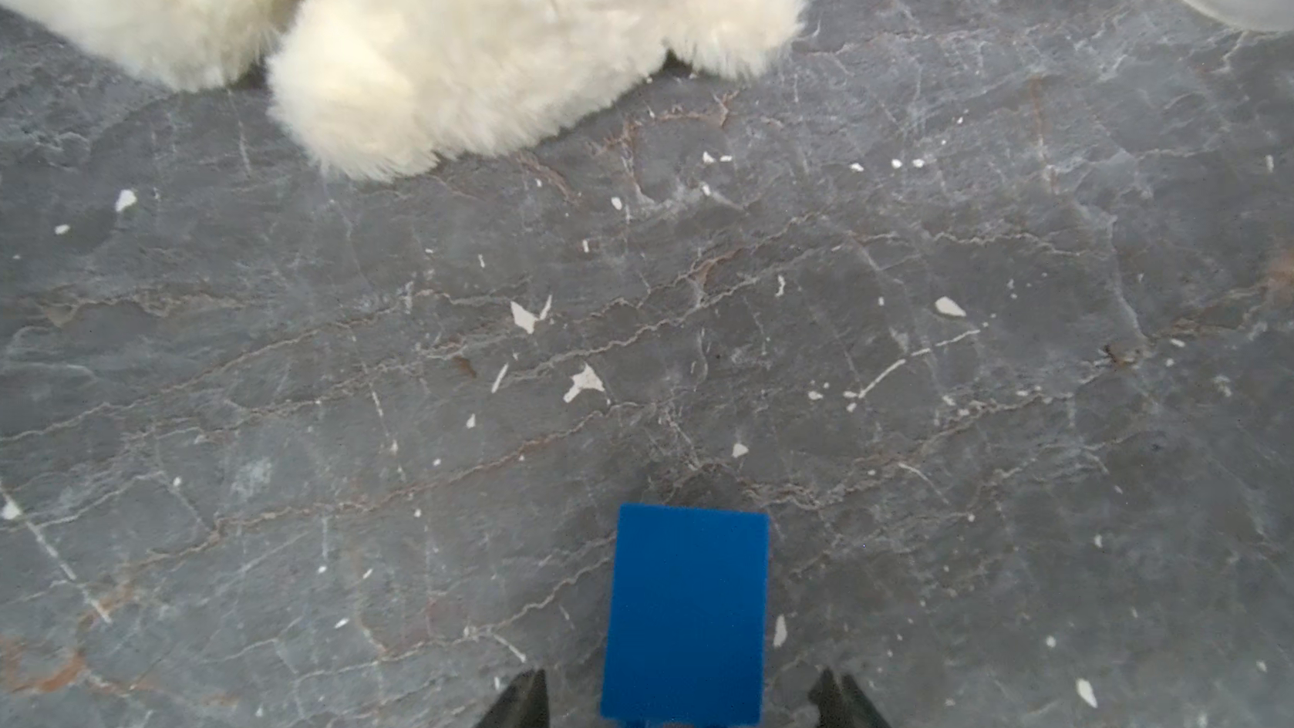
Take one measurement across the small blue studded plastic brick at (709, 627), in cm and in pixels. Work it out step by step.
Actual size ≈ 3.1 cm
Edge pixels: (610, 620), (765, 632)
Size in pixels = √((765 - 610)² + (632 - 620)²) = 155 px
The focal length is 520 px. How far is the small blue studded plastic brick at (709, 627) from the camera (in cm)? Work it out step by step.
Distance = focal length · actual size / size in pixels = 520 · 3.1 / 155 = 10.4 cm
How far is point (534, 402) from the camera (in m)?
0.139
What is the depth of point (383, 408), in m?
0.135
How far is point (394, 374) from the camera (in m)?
0.137
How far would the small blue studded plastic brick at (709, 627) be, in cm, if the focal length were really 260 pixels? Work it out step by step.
Distance = focal length · actual size / size in pixels = 260 · 3.1 / 155 = 5.2 cm
